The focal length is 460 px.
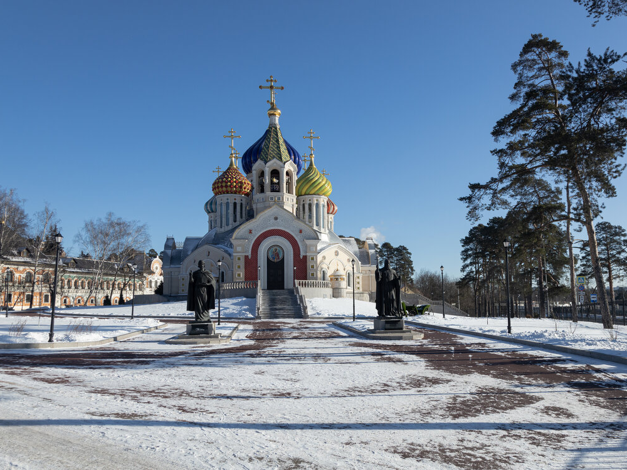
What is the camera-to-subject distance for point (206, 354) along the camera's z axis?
11.6 meters

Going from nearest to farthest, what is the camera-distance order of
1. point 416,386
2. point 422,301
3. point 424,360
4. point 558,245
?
point 416,386 → point 424,360 → point 558,245 → point 422,301

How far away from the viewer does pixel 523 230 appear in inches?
936

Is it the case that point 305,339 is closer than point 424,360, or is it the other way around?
point 424,360

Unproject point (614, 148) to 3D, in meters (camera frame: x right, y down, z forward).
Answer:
(10.15, -2.91, 15.14)

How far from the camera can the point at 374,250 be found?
5155 centimetres

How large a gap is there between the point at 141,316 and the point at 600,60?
27.6 m

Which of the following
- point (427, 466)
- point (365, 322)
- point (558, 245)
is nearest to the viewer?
point (427, 466)

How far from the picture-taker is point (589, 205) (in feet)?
60.4

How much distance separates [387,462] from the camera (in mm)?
3992

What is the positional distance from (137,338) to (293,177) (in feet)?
102

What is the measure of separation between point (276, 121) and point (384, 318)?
34.4 metres

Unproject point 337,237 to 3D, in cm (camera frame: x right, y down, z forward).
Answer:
(254, 23, 4775)

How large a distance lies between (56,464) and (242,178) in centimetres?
4399

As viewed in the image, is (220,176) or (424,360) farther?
(220,176)

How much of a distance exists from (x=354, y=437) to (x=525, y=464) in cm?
160

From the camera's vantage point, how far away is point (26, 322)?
21609mm

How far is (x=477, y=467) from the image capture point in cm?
391

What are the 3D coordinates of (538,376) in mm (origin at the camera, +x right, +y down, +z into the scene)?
(4087, 2570, 8196)

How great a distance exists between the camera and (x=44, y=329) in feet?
57.7

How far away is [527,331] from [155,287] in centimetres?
6370

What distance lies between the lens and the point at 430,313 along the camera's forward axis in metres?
31.3

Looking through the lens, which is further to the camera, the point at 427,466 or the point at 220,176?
the point at 220,176
